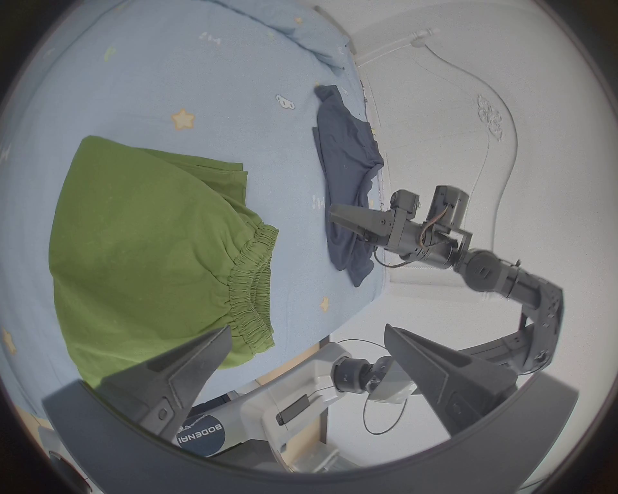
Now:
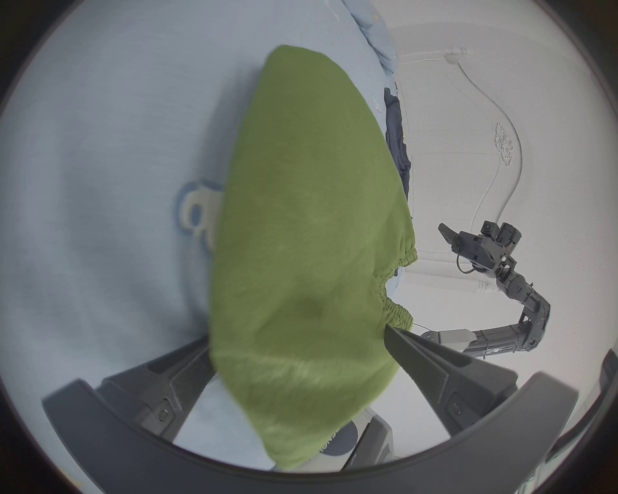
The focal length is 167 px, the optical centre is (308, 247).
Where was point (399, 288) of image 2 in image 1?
[385, 301]
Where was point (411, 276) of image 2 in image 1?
[398, 287]
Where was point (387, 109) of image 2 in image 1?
[322, 103]
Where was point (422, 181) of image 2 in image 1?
[400, 177]
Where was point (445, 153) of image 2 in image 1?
[423, 142]
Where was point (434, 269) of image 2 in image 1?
[423, 277]
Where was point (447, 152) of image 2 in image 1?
[426, 140]
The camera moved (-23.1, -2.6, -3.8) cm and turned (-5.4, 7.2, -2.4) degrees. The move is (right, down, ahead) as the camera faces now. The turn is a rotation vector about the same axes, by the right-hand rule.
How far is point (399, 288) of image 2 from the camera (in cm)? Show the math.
In image 1: (385, 301)
Lens distortion: too large to triangulate
Estimated depth ~ 81.4 cm
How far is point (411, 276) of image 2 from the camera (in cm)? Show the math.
In image 1: (398, 287)
Lens distortion: too large to triangulate
Estimated depth ~ 77.1 cm
